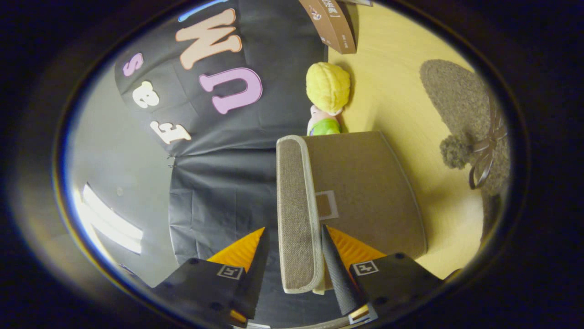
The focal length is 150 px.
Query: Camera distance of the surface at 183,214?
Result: 84.9 centimetres
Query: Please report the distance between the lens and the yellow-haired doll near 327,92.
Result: 30.2 centimetres
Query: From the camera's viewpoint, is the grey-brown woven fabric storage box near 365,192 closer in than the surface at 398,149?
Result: Yep
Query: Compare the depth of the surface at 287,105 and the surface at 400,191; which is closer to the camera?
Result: The surface at 400,191
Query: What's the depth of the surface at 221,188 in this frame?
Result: 91.3 centimetres
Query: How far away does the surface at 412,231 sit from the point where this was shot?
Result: 13.5 centimetres
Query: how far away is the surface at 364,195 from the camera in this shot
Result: 16.3 centimetres
